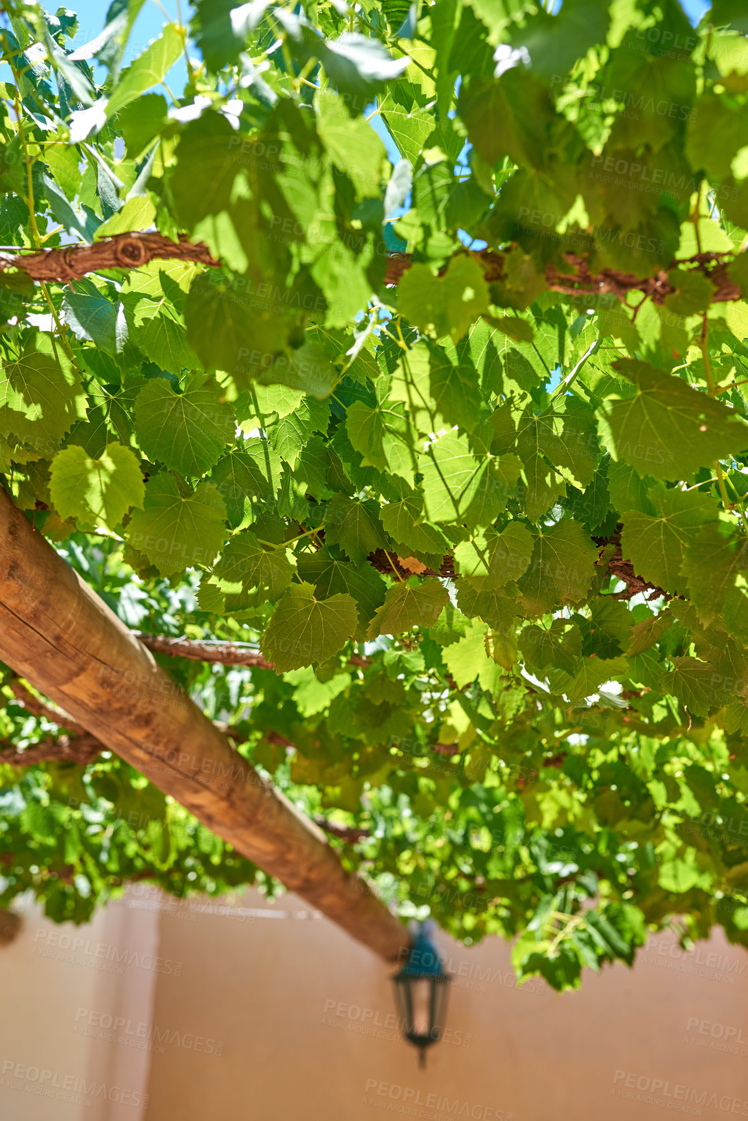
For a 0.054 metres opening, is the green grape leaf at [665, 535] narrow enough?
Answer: No.
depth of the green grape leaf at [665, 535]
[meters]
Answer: 1.27 metres.
